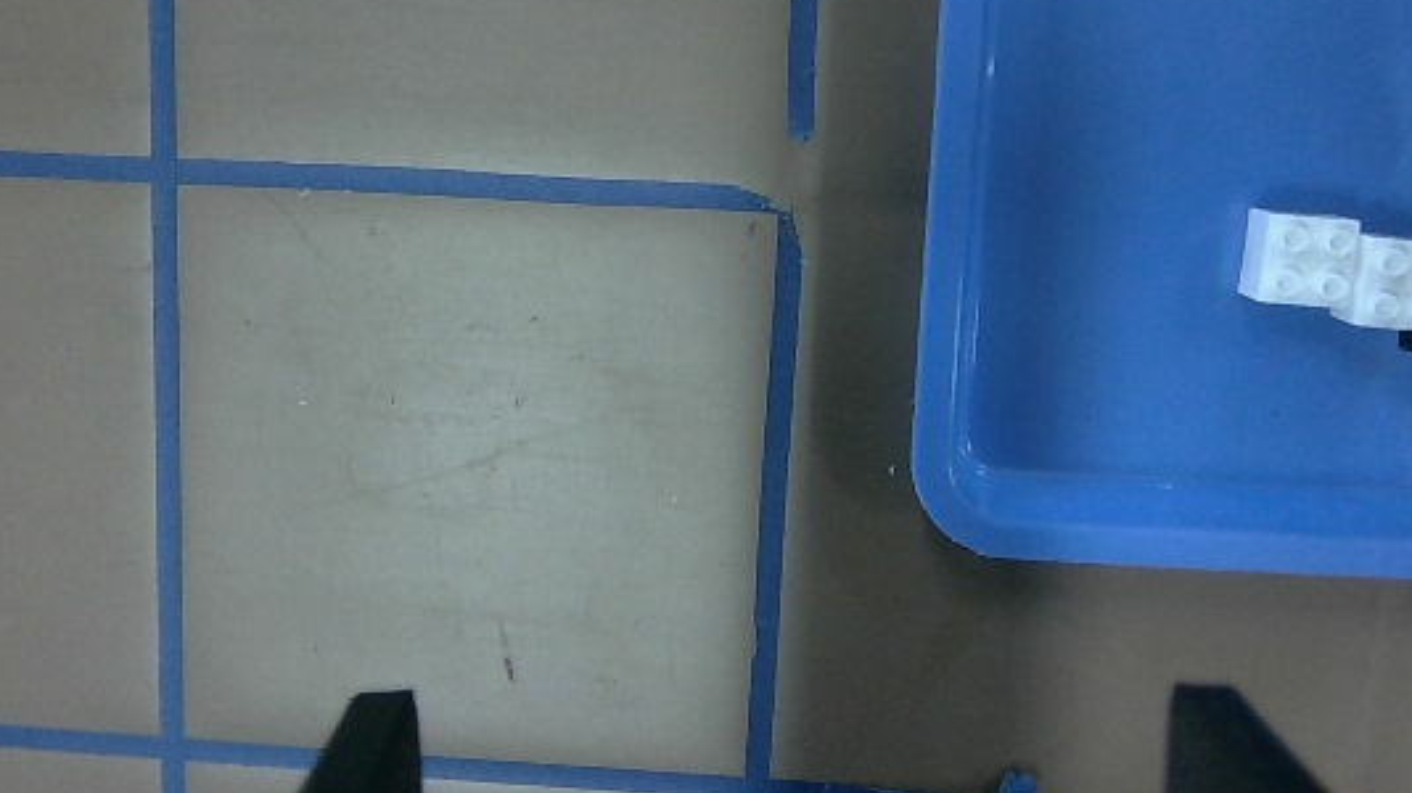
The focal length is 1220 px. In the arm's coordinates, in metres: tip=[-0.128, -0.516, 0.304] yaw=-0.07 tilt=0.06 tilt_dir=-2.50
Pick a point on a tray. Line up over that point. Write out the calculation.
Tray: pixel (992, 151)
Spot straight below the gripper: (774, 293)
Gap right in the image ≈ 0.081 m
Gap up in the image ≈ 0.054 m
Image right, in the arm's axes = (cos(yaw), sin(yaw)) = (cos(-0.07), sin(-0.07)) = (0.998, -0.070)
Image up, in the arm's axes = (-sin(yaw), cos(yaw)) = (0.070, 0.998)
Move = gap right × image right + gap up × image up = 0.081 × (0.998, -0.070) + 0.054 × (0.070, 0.998) = (0.085, 0.048) m
New position = tip + move = (-0.128, -0.516) + (0.085, 0.048) = (-0.043, -0.468) m
Distance to move = √(0.085² + 0.048²) = 0.098 m
Lined up before the move (within 0.02 m)? 0.098 ≥ 0.02, so no
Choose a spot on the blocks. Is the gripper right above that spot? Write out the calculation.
Blocks: pixel (1344, 268)
Spot straight below the gripper: (774, 293)
Gap right in the image ≈ 0.204 m
Gap up in the image ≈ 0.012 m
Image right, in the arm's axes = (cos(yaw), sin(yaw)) = (cos(-0.07), sin(-0.07)) = (0.998, -0.070)
Image up, in the arm's axes = (-sin(yaw), cos(yaw)) = (0.070, 0.998)
Move = gap right × image right + gap up × image up = 0.204 × (0.998, -0.070) + 0.012 × (0.070, 0.998) = (0.204, -0.002) m
New position = tip + move = (-0.128, -0.516) + (0.204, -0.002) = (0.076, -0.518) m
Distance to move = √(0.204² + (-0.002)²) = 0.204 m
Lined up (within 0.02 m)? 0.204 ≥ 0.02, so no
